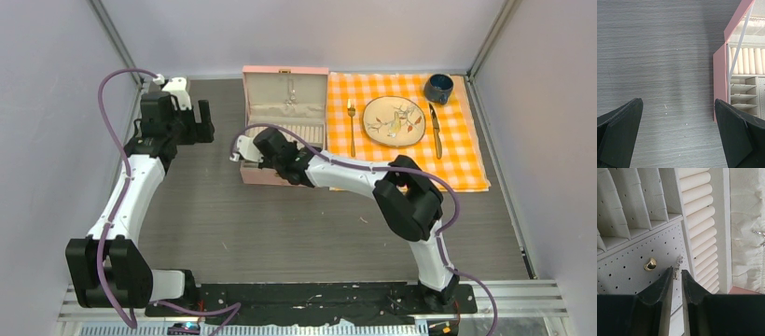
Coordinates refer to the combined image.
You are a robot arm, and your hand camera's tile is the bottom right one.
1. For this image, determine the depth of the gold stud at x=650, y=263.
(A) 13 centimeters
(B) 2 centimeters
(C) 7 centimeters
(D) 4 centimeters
A
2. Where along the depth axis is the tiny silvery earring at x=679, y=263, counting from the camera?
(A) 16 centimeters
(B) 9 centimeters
A
